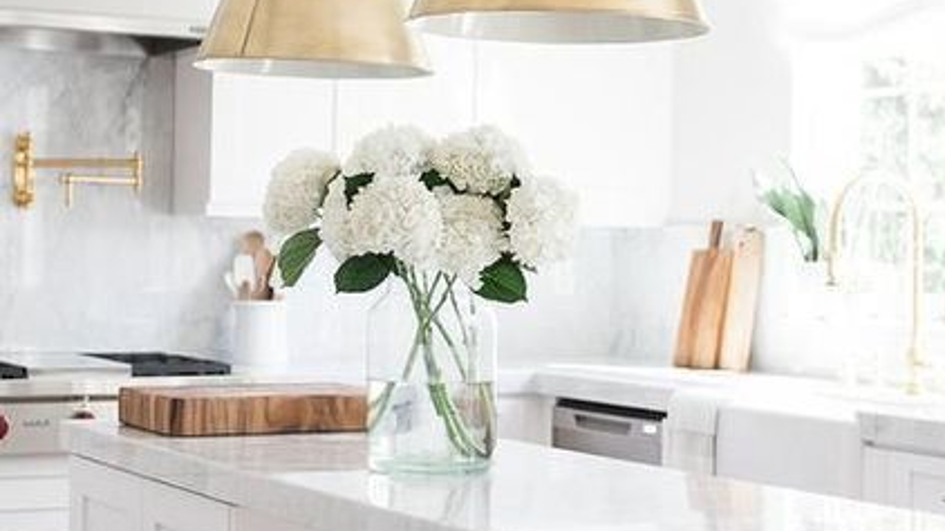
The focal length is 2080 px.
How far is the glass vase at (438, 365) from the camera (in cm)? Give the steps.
Endpoints: (441, 280), (441, 473)
Real size ≈ 29.5 cm
Apparent size = 473 - 280 = 193 px
Depth = focal length * real size / apparent size = 2080 * 29.5 / 193 = 317.9 cm
